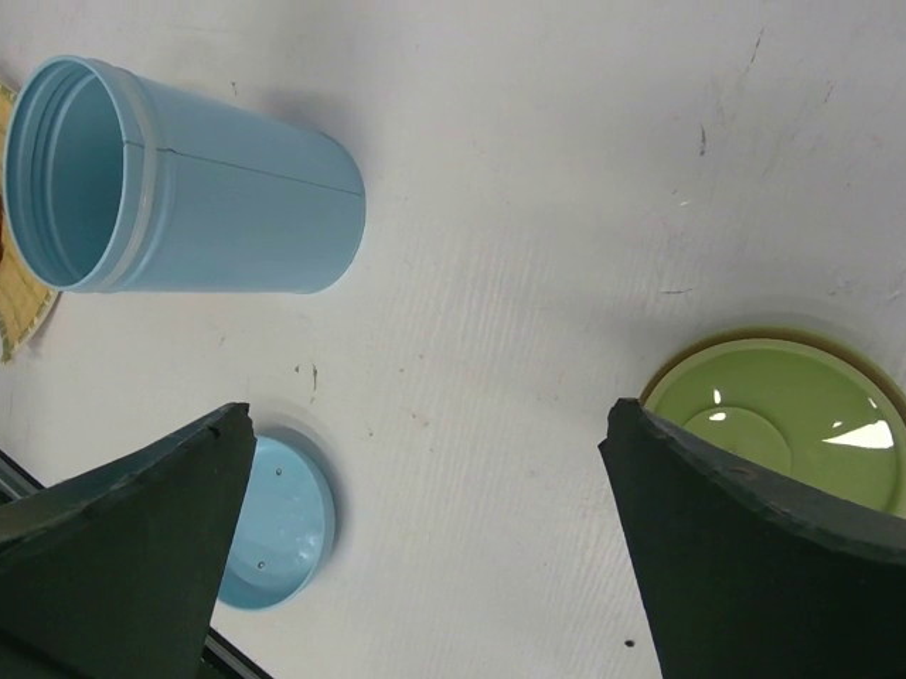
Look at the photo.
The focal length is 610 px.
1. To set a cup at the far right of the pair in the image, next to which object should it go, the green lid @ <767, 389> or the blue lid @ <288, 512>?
the green lid
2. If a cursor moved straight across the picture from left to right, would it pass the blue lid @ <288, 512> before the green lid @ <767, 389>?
yes
